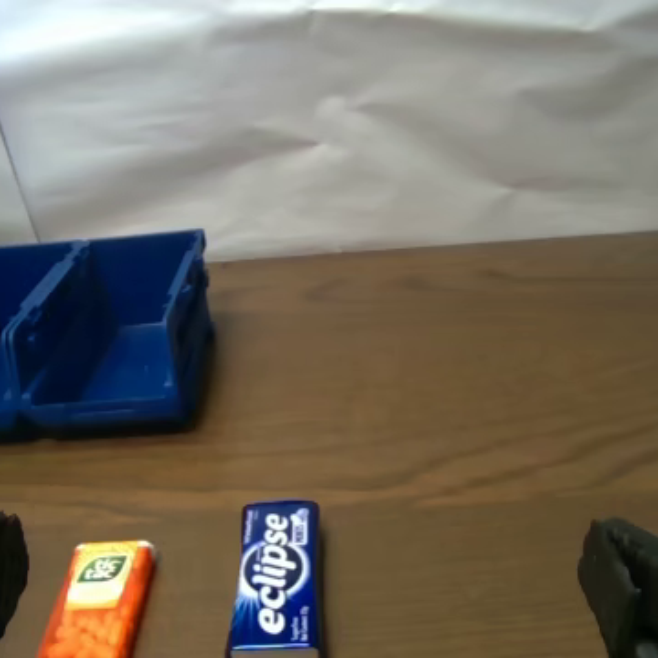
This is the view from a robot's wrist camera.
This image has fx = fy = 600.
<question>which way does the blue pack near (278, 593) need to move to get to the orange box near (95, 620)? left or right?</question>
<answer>left</answer>
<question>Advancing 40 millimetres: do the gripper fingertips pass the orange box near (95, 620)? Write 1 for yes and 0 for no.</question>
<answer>0</answer>
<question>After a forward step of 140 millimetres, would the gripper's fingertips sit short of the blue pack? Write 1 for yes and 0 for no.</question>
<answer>0</answer>
